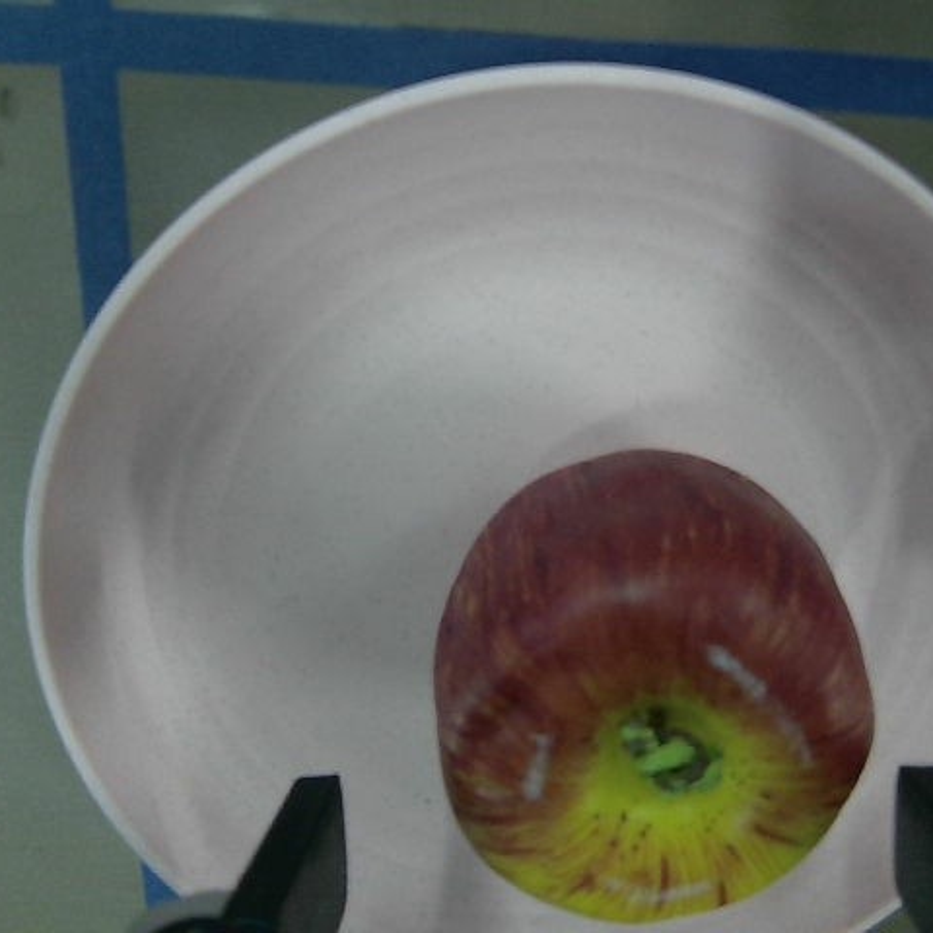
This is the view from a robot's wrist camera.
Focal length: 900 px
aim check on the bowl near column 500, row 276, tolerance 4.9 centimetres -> no
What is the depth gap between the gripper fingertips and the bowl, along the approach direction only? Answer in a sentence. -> It's 2 centimetres.
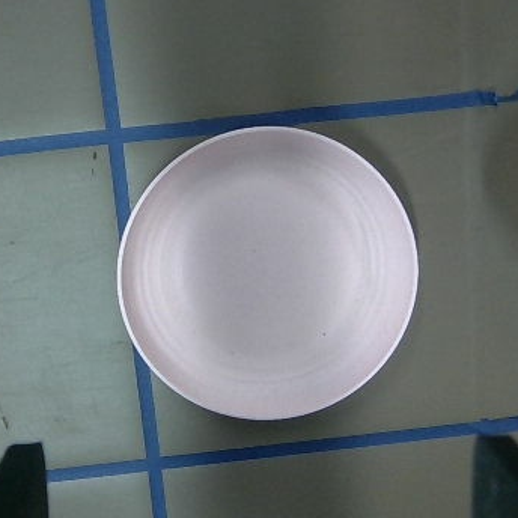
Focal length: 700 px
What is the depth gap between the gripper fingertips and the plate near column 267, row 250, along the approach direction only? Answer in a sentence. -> It's 32 centimetres.
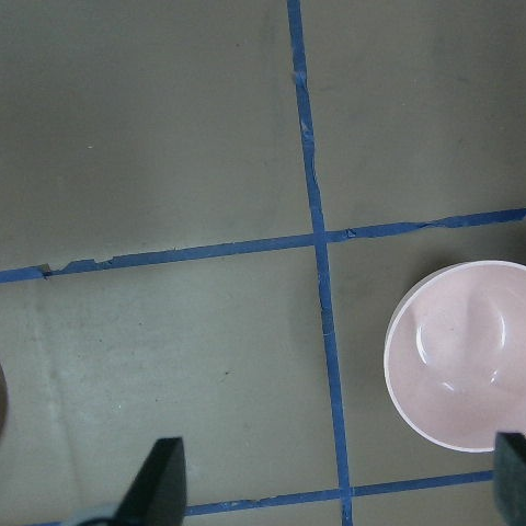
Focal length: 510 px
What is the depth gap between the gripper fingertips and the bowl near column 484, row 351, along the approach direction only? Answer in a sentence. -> It's 28 centimetres.
